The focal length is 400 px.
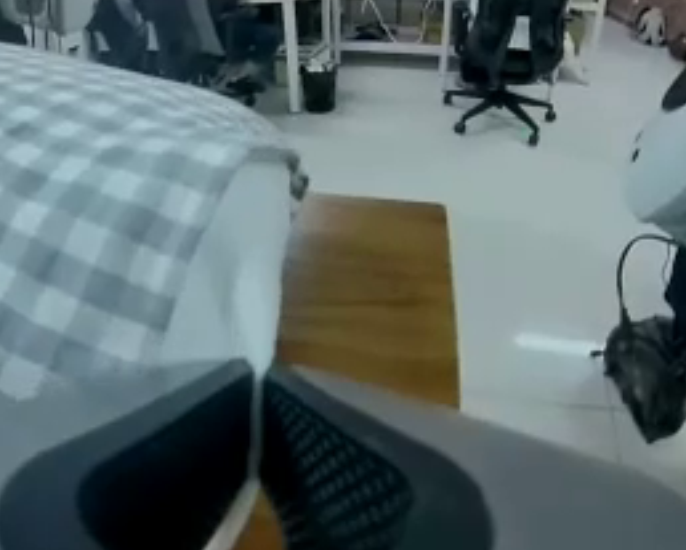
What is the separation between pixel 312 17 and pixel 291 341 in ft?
9.622

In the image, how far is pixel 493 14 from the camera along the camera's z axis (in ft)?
4.960

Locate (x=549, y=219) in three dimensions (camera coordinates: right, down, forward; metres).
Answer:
(0.768, -0.177, 1.461)

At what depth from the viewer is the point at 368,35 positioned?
2.604 metres

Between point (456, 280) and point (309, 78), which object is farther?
point (309, 78)

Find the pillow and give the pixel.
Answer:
(240, 259)

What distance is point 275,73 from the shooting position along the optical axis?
2326 millimetres

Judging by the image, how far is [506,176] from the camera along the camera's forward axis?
1647mm

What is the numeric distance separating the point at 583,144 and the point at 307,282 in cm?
202.1

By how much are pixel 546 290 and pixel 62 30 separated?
5.063 feet

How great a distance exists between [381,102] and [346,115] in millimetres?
268

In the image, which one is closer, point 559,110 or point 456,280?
point 456,280

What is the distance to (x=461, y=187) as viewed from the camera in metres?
1.593

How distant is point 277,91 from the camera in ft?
7.376

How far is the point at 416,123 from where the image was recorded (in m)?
1.961

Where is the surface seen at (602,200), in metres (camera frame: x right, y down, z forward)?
(1.053, -0.248, 1.528)

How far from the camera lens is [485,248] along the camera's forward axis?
4.485 feet

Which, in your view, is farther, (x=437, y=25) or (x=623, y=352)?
(x=437, y=25)
